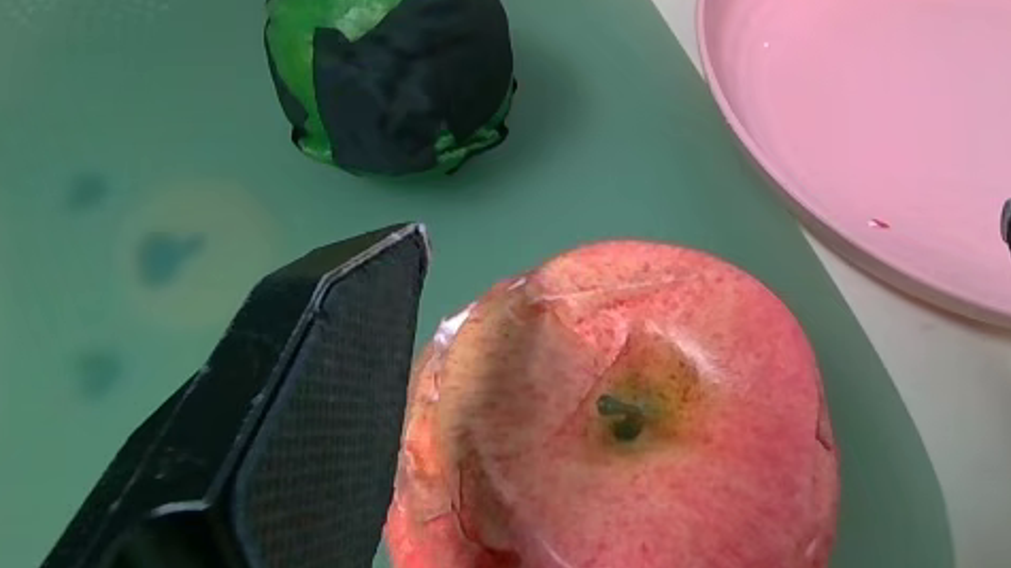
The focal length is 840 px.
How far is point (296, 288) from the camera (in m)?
0.076
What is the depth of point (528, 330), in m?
0.133
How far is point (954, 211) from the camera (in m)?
0.246
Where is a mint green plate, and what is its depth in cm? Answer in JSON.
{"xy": [137, 181], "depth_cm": 22.2}
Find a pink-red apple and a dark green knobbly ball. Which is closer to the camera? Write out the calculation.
Pink-red apple: pixel (609, 537), depth ~ 11.7 cm
Dark green knobbly ball: pixel (386, 28), depth ~ 19.0 cm
Depths: 11.7 < 19.0
Closer to the camera: pink-red apple
